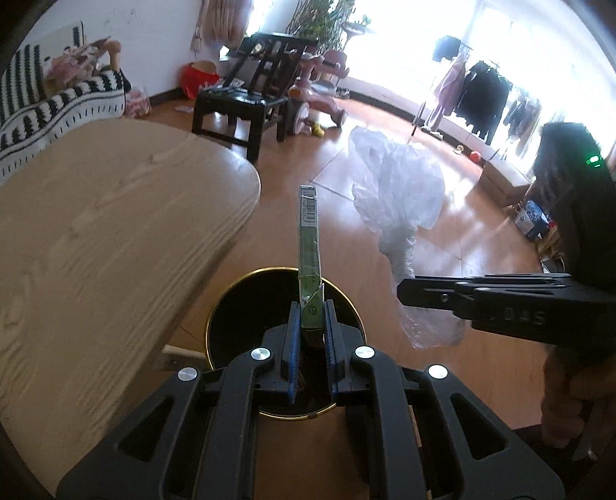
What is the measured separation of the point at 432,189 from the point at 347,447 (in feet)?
1.97

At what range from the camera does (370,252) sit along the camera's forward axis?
2.826 feet

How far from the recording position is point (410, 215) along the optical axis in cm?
16.5

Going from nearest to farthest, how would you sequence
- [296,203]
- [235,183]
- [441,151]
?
[235,183] → [296,203] → [441,151]

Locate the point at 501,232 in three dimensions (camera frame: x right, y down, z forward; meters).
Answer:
(1.479, -0.135, 1.375)

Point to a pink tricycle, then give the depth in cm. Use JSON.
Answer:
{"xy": [316, 99], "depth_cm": 136.8}

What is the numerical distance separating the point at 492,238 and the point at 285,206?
1.38 metres

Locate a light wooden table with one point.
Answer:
(96, 230)

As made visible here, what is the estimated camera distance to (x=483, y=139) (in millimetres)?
1714

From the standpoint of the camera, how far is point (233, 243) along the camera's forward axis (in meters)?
0.19

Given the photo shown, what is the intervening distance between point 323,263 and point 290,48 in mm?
1228

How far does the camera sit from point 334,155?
4.328 ft

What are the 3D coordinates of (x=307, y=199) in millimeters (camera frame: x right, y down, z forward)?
(-1, -34, 156)

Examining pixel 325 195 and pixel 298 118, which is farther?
pixel 298 118

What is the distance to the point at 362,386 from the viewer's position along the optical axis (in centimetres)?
7.0

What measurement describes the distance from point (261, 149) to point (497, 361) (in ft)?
5.01

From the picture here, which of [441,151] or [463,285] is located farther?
[441,151]

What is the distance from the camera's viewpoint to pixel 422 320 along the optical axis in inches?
6.10

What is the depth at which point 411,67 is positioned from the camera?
2.09m

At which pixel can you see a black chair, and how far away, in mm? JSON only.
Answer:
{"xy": [246, 104], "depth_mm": 908}
